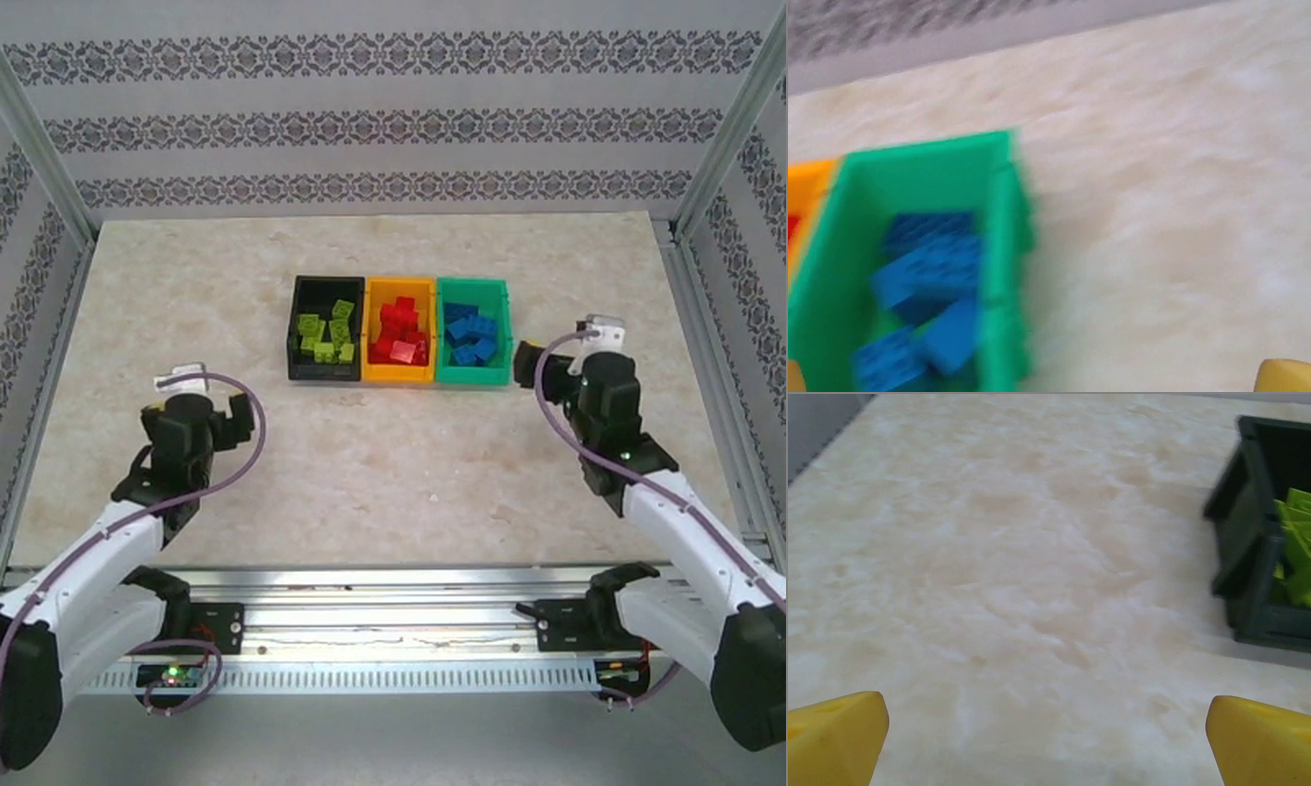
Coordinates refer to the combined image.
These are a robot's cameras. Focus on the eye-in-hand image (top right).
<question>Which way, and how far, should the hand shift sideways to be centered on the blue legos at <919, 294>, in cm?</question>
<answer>Left: 6.2 centimeters.</answer>
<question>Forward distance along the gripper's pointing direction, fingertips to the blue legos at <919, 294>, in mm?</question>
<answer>Approximately 168 millimeters.</answer>
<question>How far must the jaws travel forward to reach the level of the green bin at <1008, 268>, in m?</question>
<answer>Approximately 0.139 meters.</answer>
